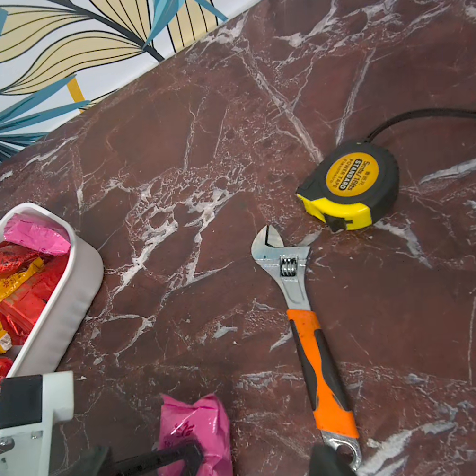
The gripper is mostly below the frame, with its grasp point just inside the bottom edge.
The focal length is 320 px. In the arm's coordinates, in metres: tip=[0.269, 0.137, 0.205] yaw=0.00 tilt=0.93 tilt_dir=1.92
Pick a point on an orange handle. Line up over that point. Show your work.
Orange handle: at (334, 417)
Going straight down, the gripper lands at: (310, 437)
Offset right in the image ~ 0.022 m
Offset up in the image ~ 0.015 m
Image right, in the arm's axes = (cos(yaw), sin(yaw)) = (cos(0.00), sin(0.00)) = (1.000, 0.000)
Image up, in the arm's axes = (-sin(yaw), cos(yaw)) = (0.000, 1.000)
Move = offset right * image right + offset up * image up = 0.022 * (1.000, 0.000) + 0.015 * (0.000, 1.000) = (0.022, 0.015) m
New position = tip + move = (0.269, 0.137) + (0.022, 0.015) = (0.291, 0.152) m
Distance to move = sqrt(0.022**2 + 0.015**2) = 0.027 m
Lined up before the move (within 0.02 m)? 0.027 >= 0.02, so no
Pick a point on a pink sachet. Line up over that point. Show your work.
Pink sachet: at (31, 233)
Going straight down, the gripper lands at: (310, 437)
Offset right in the image ~ -0.238 m
Offset up in the image ~ 0.175 m
Image right, in the arm's axes = (cos(yaw), sin(yaw)) = (cos(0.00), sin(0.00)) = (1.000, 0.000)
Image up, in the arm's axes = (-sin(yaw), cos(yaw)) = (0.000, 1.000)
Move = offset right * image right + offset up * image up = -0.238 * (1.000, 0.000) + 0.175 * (0.000, 1.000) = (-0.238, 0.175) m
New position = tip + move = (0.269, 0.137) + (-0.238, 0.175) = (0.031, 0.312) m
Distance to move = sqrt((-0.238)**2 + 0.175**2) = 0.295 m
Lined up before the move (within 0.02 m)? 0.295 >= 0.02, so no
